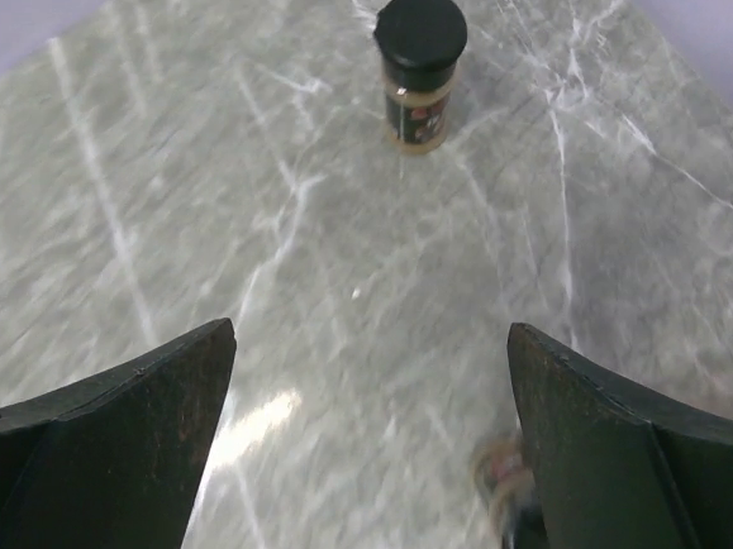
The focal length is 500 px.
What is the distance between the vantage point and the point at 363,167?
320mm

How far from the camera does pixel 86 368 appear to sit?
31.5 centimetres

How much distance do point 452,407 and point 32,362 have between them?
0.263m

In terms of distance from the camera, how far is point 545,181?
312 mm

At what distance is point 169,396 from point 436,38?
185mm

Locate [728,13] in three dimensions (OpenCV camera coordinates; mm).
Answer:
(230, -166, 305)

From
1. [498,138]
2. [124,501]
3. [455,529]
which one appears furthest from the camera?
[498,138]

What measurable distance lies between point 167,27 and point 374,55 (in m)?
0.143

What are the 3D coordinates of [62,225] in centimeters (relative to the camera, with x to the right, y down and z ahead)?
(-19.7, -3.2, 32.8)

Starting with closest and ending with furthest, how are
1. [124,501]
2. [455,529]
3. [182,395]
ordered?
[124,501]
[182,395]
[455,529]

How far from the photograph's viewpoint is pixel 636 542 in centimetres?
7.0

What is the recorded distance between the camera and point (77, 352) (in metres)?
0.316

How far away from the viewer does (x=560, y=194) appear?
0.310 m

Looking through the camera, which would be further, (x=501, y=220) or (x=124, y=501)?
(x=501, y=220)

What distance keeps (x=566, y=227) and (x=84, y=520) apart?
0.291m

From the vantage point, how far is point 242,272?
316mm

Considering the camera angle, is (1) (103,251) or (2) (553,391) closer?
(2) (553,391)

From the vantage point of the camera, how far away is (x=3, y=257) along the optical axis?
0.328 m

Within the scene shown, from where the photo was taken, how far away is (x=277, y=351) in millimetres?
308

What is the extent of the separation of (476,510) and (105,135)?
0.334 metres

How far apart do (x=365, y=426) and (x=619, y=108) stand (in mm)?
259

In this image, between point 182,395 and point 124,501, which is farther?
point 182,395

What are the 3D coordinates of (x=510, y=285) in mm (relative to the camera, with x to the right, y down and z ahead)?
(89, 7, 304)
